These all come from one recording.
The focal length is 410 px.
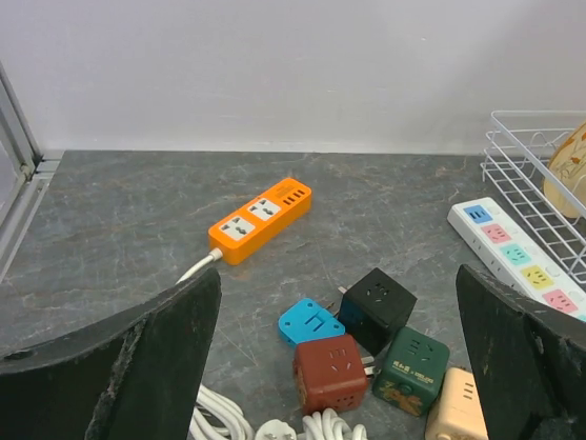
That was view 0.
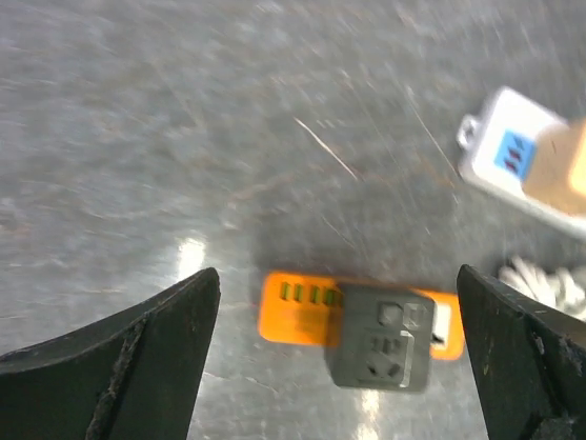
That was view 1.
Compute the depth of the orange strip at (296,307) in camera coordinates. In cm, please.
29.9 centimetres
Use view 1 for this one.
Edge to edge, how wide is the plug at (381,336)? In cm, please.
5.5 centimetres
